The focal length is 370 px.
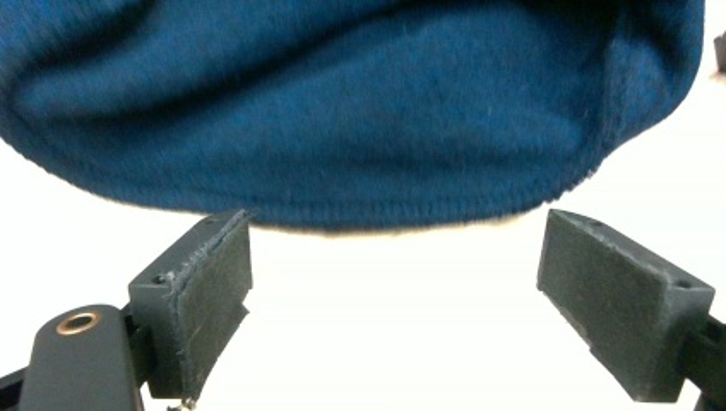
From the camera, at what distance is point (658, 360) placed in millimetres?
67

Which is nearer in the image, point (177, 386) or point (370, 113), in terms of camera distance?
point (177, 386)

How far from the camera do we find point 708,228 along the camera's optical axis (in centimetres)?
12.9

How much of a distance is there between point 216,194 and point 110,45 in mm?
79

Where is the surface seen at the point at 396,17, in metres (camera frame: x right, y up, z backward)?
(0.014, 0.078, -0.154)

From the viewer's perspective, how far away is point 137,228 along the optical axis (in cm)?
13.2

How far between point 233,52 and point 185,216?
0.218ft

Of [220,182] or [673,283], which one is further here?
[220,182]

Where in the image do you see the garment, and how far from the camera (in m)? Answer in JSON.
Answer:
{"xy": [360, 112], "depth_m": 0.141}

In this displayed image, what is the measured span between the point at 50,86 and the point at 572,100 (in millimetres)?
205

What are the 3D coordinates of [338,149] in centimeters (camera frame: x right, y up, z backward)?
(-0.9, 2.1, -14.0)

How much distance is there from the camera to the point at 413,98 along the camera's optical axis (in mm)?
144

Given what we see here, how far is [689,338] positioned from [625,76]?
11.5cm

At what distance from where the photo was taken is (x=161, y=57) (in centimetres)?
14.3

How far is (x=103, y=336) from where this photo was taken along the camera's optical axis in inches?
2.27

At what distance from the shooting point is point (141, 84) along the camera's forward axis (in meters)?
0.142

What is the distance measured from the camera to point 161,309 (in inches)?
2.55
